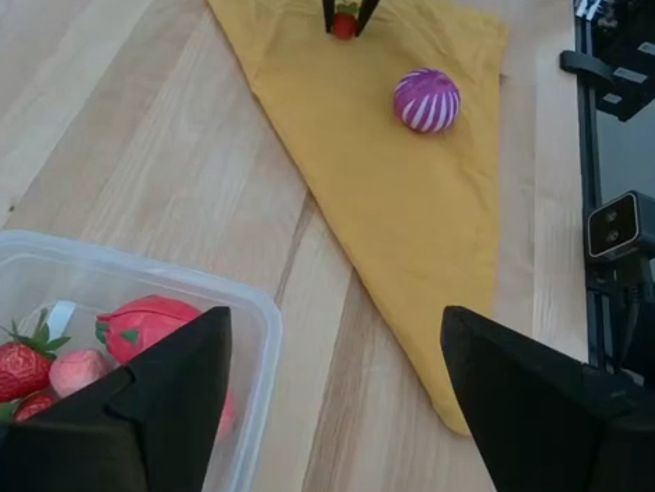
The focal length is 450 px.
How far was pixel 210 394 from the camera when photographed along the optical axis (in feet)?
0.28

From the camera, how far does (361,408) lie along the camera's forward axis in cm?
28.3

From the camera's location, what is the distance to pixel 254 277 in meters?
0.31

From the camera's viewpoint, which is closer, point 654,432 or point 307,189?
point 654,432

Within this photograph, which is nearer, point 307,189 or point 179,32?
point 307,189

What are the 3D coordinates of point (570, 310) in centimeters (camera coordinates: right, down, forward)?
(18.4, 4.9, 35.3)

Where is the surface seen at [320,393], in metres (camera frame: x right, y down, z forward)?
(-0.005, 0.092, 0.282)

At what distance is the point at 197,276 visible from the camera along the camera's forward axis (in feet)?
0.82

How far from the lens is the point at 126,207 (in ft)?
1.01

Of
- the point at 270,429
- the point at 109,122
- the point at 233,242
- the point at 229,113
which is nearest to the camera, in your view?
the point at 270,429

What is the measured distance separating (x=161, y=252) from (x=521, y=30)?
45.0 cm

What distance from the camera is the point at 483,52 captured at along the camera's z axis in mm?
461

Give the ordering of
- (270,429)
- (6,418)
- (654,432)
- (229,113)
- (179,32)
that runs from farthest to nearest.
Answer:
(179,32) → (229,113) → (270,429) → (6,418) → (654,432)

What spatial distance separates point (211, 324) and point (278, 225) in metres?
0.24

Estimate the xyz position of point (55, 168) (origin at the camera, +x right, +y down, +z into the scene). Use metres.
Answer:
(-0.195, -0.056, 0.311)

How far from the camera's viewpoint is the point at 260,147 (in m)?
0.36

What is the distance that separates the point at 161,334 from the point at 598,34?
73.0 cm

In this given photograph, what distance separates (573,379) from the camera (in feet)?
0.23

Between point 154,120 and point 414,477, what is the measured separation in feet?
1.02

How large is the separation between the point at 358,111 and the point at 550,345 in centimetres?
23.7

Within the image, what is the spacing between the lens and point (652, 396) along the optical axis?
6.7 centimetres

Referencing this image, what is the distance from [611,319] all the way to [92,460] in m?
0.39

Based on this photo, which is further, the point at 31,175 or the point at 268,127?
the point at 268,127
